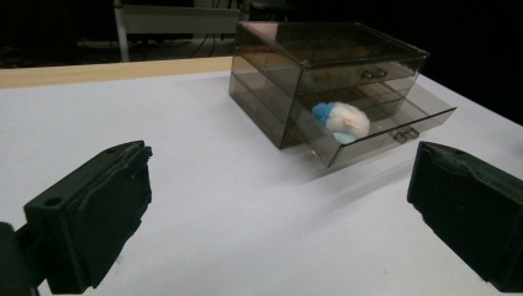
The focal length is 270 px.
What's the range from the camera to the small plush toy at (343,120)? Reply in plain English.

The distance between the lens and the small plush toy at (343,120) is 0.247 m.

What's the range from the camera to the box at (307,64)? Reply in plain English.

The distance between the lens and the box at (307,64) is 0.256 m.

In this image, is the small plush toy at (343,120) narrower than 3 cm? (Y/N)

N

